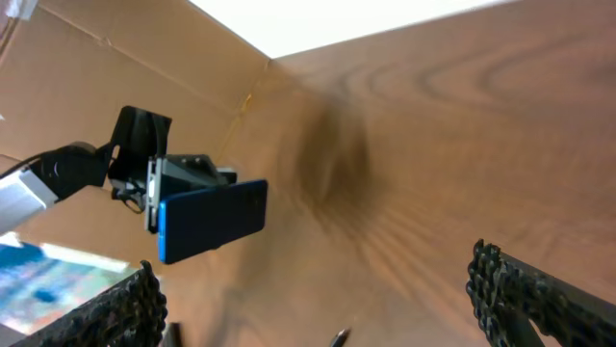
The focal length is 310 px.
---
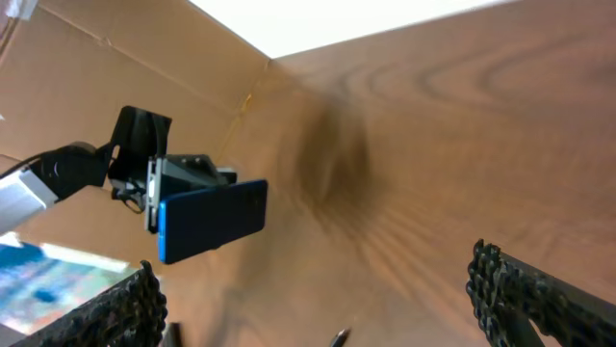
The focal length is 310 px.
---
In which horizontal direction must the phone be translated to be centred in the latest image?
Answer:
Right.
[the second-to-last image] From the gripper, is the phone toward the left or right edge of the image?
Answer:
Left.
